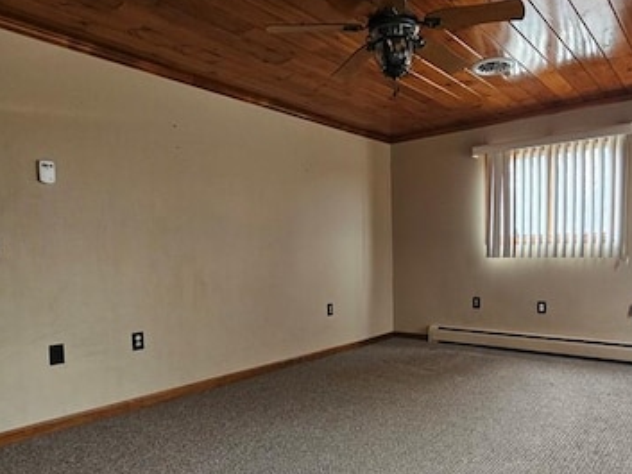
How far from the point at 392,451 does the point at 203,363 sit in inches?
73.0

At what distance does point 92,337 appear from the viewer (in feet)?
10.7

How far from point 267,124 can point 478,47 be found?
1.89 metres

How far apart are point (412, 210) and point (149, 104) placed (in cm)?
296

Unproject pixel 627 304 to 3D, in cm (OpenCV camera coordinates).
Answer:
(267, 58, 401)

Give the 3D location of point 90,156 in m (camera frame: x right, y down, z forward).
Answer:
(-1.36, -0.47, 3.35)

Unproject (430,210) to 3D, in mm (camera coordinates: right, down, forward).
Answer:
(1262, -274, 5410)

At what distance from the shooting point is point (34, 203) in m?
3.10

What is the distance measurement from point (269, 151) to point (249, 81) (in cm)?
65

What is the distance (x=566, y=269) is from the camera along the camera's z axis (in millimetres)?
4375

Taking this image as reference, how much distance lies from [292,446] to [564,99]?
361 cm

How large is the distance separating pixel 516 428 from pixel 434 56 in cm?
209

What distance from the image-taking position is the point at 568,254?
4.35 m

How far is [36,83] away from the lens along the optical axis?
316 cm

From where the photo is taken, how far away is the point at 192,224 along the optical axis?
3.83 meters

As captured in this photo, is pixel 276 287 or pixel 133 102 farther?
pixel 276 287

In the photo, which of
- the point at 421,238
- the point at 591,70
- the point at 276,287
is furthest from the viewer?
the point at 421,238

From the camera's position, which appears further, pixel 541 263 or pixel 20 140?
pixel 541 263

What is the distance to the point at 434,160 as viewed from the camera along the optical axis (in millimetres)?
5391

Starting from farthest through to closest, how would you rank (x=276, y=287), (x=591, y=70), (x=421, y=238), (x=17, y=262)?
1. (x=421, y=238)
2. (x=276, y=287)
3. (x=591, y=70)
4. (x=17, y=262)

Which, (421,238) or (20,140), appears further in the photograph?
(421,238)

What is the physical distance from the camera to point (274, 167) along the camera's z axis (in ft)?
14.6

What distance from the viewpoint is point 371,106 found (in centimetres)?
453
